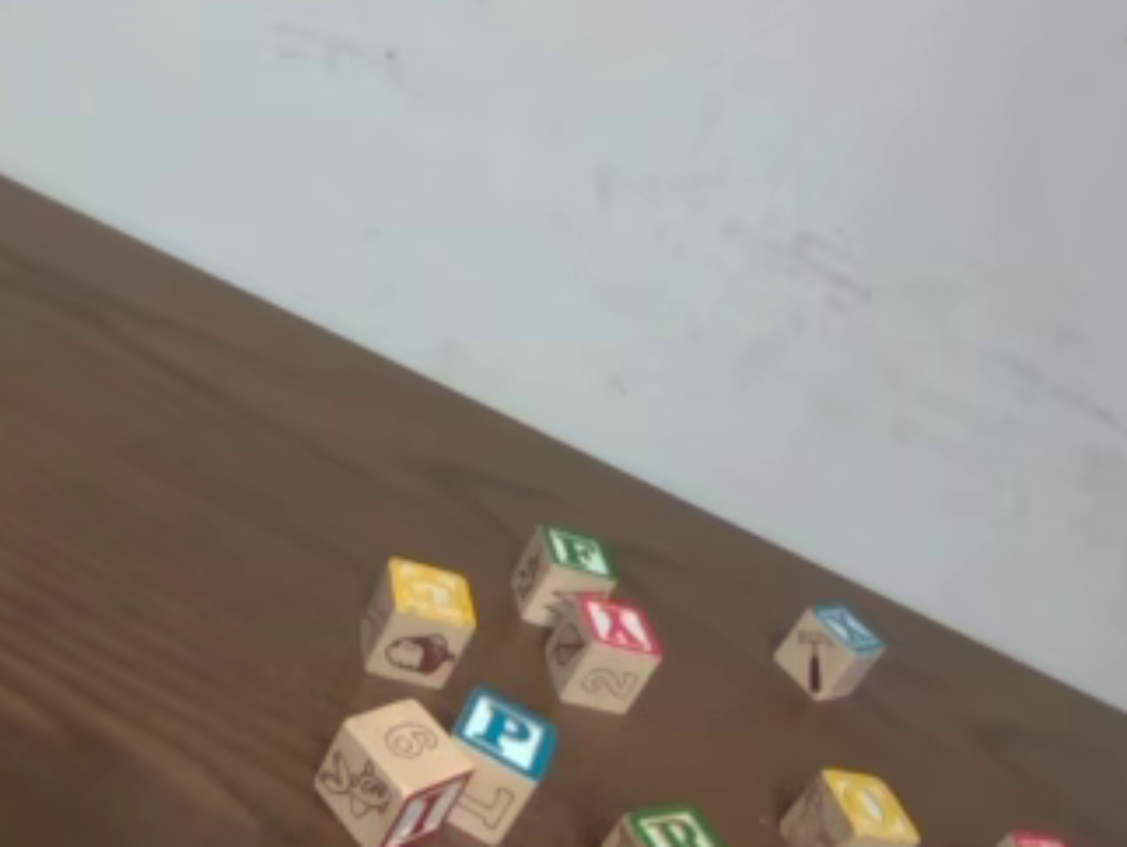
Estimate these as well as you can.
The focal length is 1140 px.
Input: Assess: is the small wooden letter cube at pixel (x=397, y=768) too wide for a finger spread of 2 centimetres? Yes or no?
Output: Yes.
Input: Relative to the small wooden letter cube at pixel (x=397, y=768), is the cow cube at pixel (x=418, y=621) up or down in the image?
Output: up
